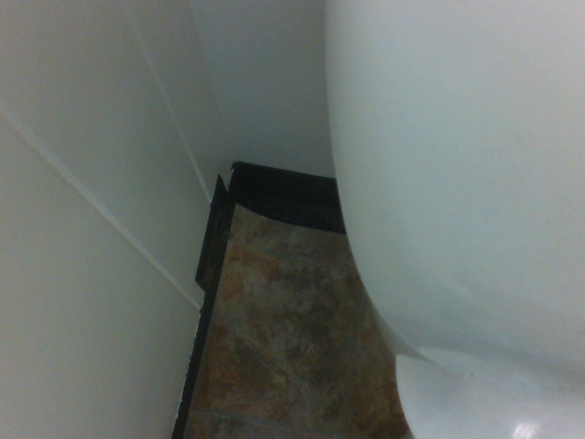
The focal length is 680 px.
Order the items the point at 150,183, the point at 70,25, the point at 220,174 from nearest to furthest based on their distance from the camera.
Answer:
the point at 70,25, the point at 150,183, the point at 220,174

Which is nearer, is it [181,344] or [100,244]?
[100,244]

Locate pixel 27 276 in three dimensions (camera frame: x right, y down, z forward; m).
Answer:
(-0.144, 0.031, 0.378)

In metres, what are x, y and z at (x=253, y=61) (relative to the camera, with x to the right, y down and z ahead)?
(-0.035, -0.141, 0.615)

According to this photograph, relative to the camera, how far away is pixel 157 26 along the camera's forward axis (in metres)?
0.50

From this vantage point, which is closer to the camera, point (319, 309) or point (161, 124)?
point (161, 124)

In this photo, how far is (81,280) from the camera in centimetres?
44.8

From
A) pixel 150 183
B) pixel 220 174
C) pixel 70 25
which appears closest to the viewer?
pixel 70 25

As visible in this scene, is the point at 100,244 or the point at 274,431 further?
the point at 274,431

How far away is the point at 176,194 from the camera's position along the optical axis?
619mm

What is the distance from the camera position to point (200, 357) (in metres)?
0.78

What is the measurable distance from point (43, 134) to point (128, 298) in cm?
20.2

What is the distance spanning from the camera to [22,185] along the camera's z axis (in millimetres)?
358

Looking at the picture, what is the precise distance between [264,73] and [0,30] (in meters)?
0.33

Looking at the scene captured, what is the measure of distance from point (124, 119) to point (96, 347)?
16.3cm

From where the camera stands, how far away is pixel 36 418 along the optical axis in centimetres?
41.7

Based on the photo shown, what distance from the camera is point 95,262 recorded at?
1.531ft

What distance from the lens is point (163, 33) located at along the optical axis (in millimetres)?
516

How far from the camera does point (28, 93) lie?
0.35 meters

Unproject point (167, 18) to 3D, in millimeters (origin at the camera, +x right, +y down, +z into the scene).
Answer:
(-94, -151, 517)

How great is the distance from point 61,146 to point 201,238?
334 millimetres

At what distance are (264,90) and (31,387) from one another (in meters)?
0.35

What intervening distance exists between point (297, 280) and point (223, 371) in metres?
0.14
